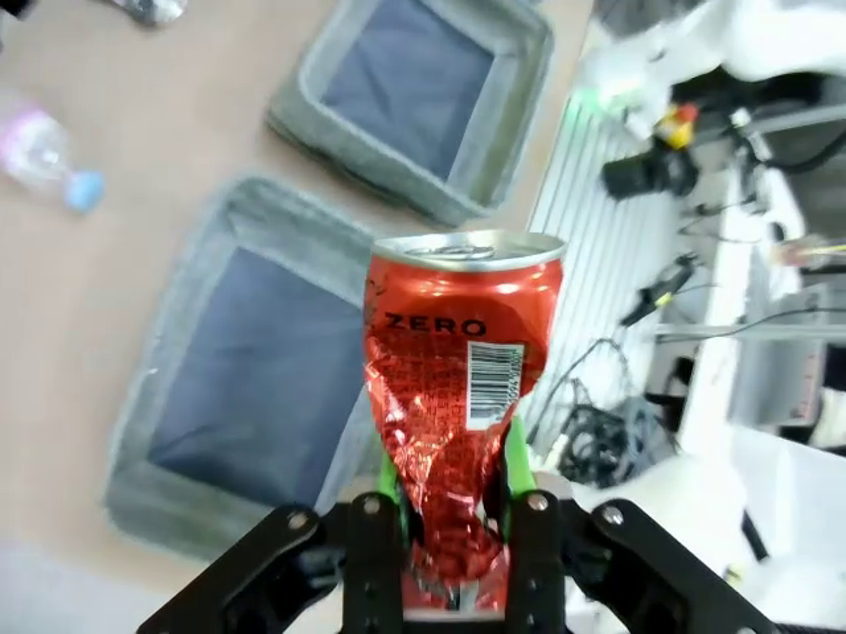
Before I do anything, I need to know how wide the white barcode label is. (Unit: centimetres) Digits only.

1.2

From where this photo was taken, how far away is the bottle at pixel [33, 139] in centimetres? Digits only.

24.8

